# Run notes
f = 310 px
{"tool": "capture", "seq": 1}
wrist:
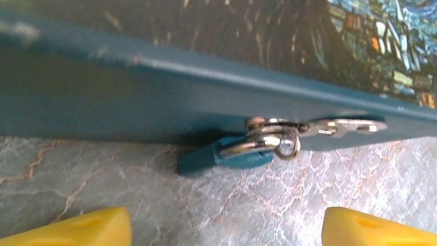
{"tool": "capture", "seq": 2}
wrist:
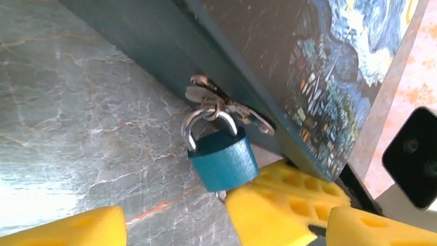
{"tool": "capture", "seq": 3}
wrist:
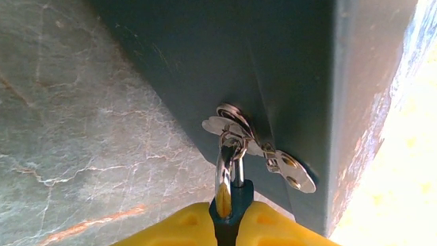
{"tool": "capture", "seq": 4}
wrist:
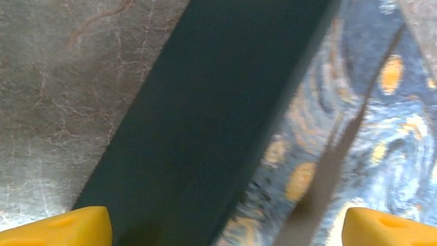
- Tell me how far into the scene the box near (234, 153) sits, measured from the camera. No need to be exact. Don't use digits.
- Seventy-six millimetres.
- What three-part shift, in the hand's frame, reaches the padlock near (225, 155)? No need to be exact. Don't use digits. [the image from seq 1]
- Left by zero millimetres; up by eighteen millimetres; forward by eight millimetres.
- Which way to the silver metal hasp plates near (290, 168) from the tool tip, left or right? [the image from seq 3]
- Right.
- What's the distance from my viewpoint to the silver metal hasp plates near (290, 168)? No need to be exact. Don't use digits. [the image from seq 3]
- Eighty-nine millimetres.
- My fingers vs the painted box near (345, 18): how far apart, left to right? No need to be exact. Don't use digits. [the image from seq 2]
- Right by forty-two millimetres.
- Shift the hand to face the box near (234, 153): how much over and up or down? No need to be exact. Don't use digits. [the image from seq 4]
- Right by two millimetres; up by twenty-nine millimetres.
